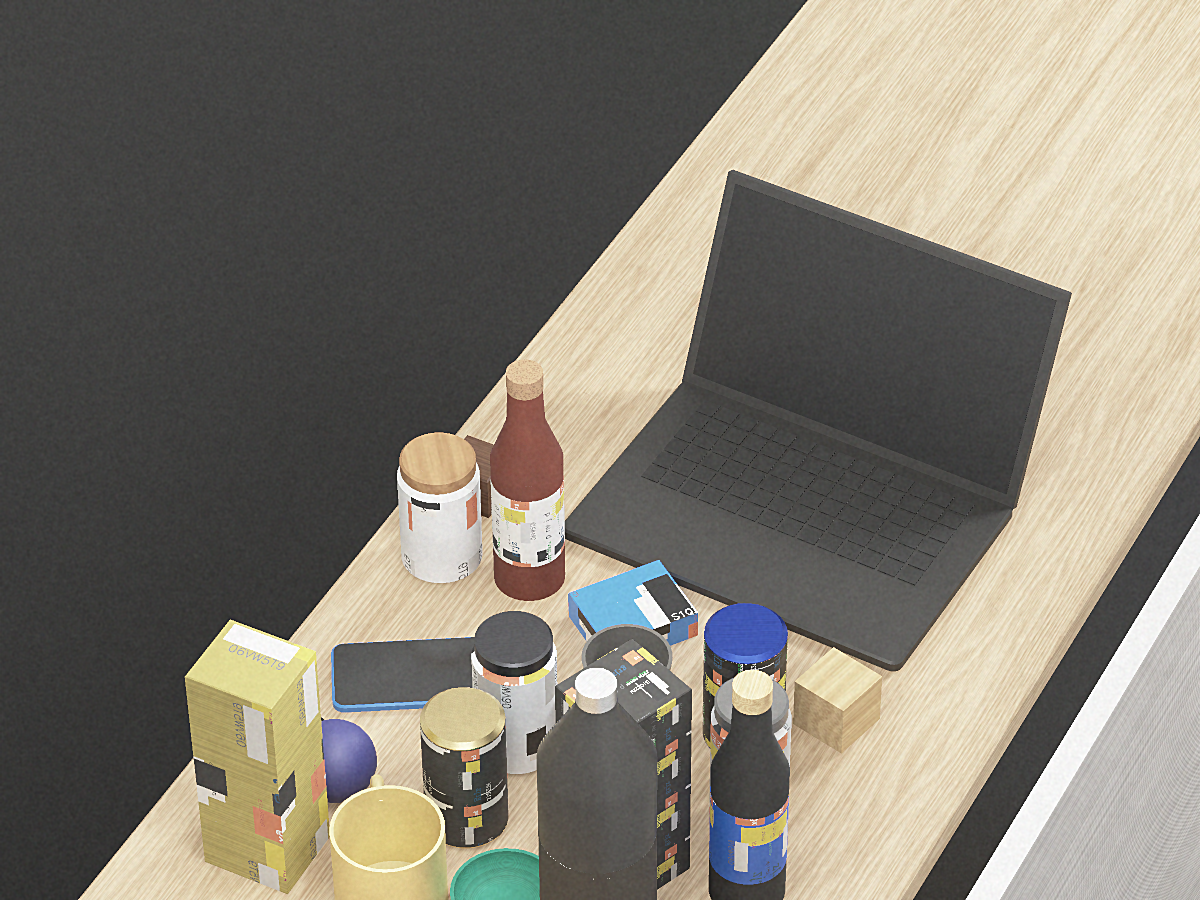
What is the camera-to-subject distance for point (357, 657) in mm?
3375

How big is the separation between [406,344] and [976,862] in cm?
100.5

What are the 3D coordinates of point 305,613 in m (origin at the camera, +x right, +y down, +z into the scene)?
(-0.320, 0.178, 4.472)

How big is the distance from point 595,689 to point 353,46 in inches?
94.08

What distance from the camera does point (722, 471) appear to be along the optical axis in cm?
352.7

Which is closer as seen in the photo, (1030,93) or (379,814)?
(379,814)

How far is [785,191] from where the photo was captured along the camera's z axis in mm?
3517

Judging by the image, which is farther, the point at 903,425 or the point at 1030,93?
the point at 1030,93

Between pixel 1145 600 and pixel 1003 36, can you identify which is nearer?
pixel 1003 36

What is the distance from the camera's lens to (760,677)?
120.05 inches

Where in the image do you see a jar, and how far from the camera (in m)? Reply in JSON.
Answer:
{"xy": [518, 680], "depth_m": 3.213}

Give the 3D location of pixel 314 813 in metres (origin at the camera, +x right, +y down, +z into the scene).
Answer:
(-0.222, 0.283, 3.198)

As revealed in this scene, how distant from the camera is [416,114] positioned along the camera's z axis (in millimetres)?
5101

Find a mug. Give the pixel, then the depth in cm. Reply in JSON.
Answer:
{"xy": [388, 846], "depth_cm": 320.8}

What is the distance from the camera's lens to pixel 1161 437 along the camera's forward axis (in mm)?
3573

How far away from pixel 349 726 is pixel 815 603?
0.42 m

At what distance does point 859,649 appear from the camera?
3.37 metres

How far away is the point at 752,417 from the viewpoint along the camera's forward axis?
11.737ft

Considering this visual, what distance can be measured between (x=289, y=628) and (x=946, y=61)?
1.01 meters
